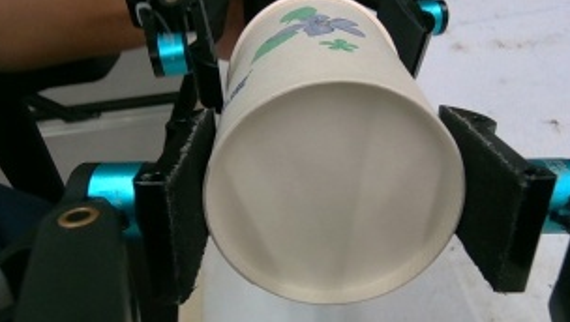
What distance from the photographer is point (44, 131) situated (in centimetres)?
148.0

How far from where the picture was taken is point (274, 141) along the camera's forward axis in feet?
0.264

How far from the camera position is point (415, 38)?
153mm

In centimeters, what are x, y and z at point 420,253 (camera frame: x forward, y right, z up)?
(9.1, 3.1, -2.1)

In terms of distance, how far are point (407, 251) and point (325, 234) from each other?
0.063 feet

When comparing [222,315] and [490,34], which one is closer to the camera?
[222,315]

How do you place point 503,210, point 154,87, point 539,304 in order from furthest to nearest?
point 154,87 → point 539,304 → point 503,210

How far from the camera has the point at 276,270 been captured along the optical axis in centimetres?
9.2

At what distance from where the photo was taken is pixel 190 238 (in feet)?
0.282

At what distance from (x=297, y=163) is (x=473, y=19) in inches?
16.54

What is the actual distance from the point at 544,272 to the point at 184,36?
0.213 m

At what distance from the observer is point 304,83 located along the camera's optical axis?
0.076 metres

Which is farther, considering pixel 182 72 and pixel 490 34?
pixel 490 34

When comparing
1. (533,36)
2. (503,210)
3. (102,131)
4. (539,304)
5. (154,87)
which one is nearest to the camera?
(503,210)

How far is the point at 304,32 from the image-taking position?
0.334 ft

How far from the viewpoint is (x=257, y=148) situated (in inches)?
3.21

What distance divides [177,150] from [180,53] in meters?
0.072

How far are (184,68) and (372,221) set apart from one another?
3.68 inches

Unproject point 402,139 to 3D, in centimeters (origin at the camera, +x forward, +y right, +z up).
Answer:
(8.1, 2.3, 0.4)

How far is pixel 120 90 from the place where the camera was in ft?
5.186

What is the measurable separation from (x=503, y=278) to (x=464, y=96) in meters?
0.282

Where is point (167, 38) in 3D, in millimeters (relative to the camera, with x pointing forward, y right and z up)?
(148, -42, 44)
